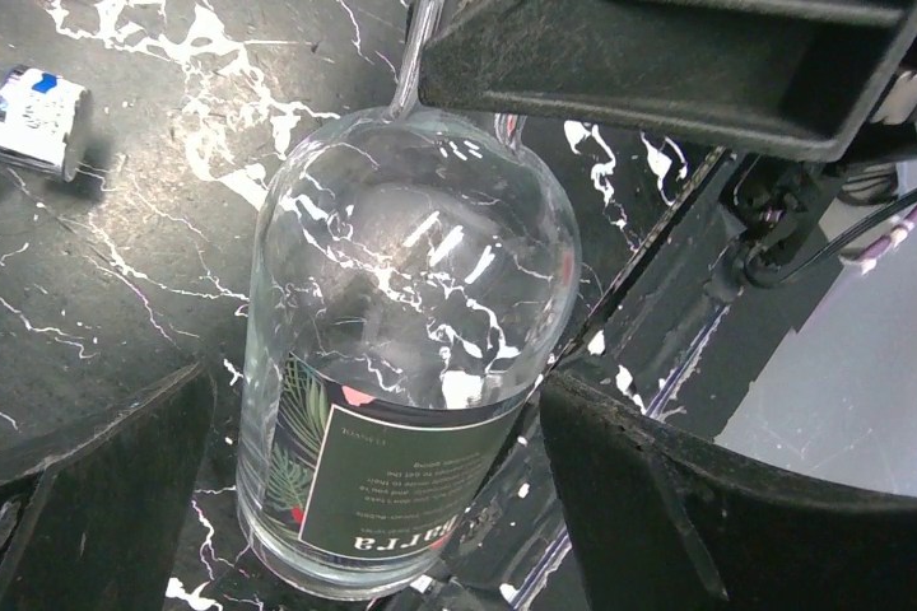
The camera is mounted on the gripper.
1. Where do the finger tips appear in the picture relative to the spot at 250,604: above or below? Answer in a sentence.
The finger tips appear above the spot at 250,604 in the picture.
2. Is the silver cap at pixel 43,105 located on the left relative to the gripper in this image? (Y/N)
Y.
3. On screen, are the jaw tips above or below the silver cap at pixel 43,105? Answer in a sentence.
The jaw tips appear below the silver cap at pixel 43,105 in the photo.
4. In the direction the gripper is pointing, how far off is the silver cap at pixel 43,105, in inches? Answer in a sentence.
The gripper's remaining advance to be level with the silver cap at pixel 43,105 is 3.1 inches.
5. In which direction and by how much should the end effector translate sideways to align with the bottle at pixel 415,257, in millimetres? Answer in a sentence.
Relative to the jaws, the side-to-side position of the bottle at pixel 415,257 is 10 millimetres right.
